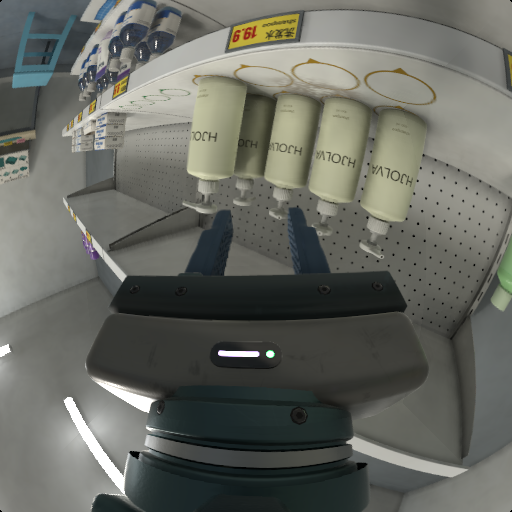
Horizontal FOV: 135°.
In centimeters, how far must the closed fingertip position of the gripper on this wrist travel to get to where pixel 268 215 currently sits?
45.6

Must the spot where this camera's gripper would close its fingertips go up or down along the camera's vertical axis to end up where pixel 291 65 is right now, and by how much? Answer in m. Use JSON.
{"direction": "up", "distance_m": 0.153}

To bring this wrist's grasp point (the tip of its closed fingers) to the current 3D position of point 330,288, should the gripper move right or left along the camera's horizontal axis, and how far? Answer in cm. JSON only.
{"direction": "right", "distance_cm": 2.3}

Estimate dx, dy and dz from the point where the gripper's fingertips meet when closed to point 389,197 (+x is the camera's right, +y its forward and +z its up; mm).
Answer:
(151, 51, 41)

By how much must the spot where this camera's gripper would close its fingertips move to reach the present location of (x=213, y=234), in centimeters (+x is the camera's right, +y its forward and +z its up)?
(-2.8, -3.4, -1.4)

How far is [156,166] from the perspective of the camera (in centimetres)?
85.3

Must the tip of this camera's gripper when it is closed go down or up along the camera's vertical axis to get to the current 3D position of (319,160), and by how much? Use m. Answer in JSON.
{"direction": "up", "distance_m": 0.094}

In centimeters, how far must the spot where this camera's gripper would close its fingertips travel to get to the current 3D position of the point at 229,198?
53.8

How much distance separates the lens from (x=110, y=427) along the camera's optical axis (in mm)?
916

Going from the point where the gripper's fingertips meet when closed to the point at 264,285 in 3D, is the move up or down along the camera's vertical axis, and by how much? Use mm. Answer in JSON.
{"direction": "down", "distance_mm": 37}

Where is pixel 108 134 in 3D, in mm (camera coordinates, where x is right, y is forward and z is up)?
(-375, 401, 309)

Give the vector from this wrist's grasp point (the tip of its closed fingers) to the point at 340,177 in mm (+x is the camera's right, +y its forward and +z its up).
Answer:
(101, 79, 69)

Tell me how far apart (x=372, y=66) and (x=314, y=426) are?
21.4 cm

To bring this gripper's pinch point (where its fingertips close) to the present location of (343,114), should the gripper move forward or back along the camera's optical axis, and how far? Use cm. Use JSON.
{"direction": "forward", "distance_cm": 4.6}

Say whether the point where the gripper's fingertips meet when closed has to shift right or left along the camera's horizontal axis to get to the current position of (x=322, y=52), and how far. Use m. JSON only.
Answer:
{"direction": "right", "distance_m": 0.049}

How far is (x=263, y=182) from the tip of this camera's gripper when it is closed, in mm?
459

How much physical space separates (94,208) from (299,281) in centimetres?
109.1

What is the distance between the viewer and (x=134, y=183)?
39.84 inches

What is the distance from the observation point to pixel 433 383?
261mm

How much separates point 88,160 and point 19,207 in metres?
0.925
